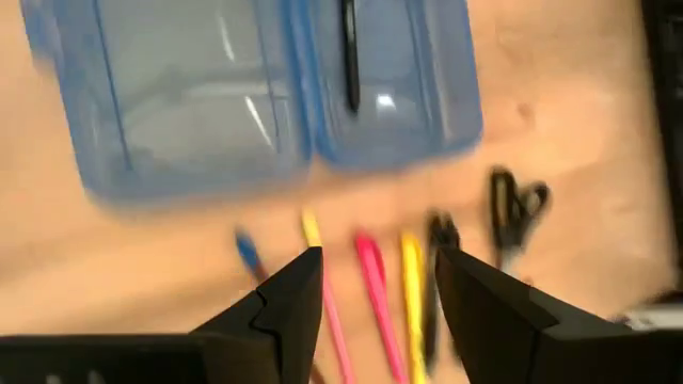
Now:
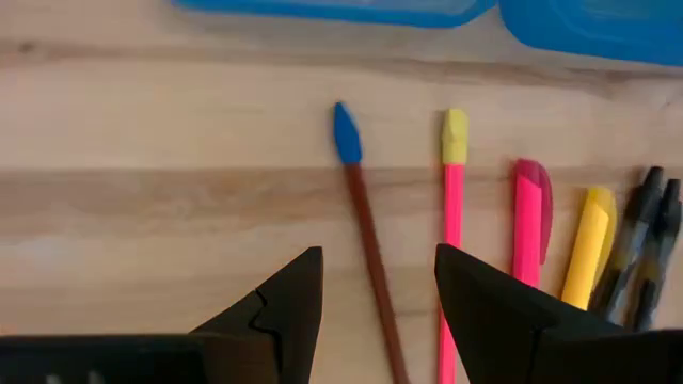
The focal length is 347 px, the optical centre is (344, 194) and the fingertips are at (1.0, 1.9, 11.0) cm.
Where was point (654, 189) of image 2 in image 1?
[438, 226]
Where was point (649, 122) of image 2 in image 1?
[425, 186]
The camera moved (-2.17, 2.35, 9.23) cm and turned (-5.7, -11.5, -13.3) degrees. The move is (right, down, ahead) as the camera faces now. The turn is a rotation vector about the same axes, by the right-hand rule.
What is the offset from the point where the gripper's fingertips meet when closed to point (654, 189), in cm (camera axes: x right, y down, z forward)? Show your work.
Match in image 1: (438, 226)
Lens distortion: small
With the camera's turn undone = (438, 226) rotated by (5.7, 11.5, 13.3) degrees = (510, 223)
Disparity in x = 510 - 654 = -144 px
Pixels from centre = 510 - 344 = 166 px
Depth = (focal length · move right - pixels from centre · move ahead) / disparity = (347 · (-2.17) - 166 · 9.23) / (-144) = (-752.99 - 1532.18) / (-144) = -2285.17 / (-144) = 15.9 cm
Right of the camera ≈ 14.4 cm
Down from the camera ≈ -0.3 cm
From the fingertips = (right, down, depth) - fingertips = (14.4, -0.3, 15.9) - (1.0, 1.9, 11.0) = (13.4, -2.2, 4.9) cm
Would the fingertips close on that exact spot? no
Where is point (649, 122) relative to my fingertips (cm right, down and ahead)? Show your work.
Match in image 1: (425, 186)
Lens distortion: small
With the camera's turn undone = (425, 186) rotated by (5.7, 11.5, 13.3) degrees = (507, 179)
Disparity in x = 507 - 649 = -142 px
Pixels from centre = 507 - 344 = 163 px
Depth = (focal length · move right - pixels from centre · move ahead) / disparity = (347 · (-2.17) - 163 · 9.23) / (-142) = (-752.99 - 1504.49) / (-142) = -2257.48 / (-142) = 15.9 cm
Right of the camera ≈ 14.2 cm
Down from the camera ≈ -3.4 cm
From the fingertips = (right, down, depth) - fingertips = (14.2, -3.4, 15.9) - (1.0, 1.9, 11.0) = (13.2, -5.3, 4.9) cm
Would the fingertips close on that exact spot? no
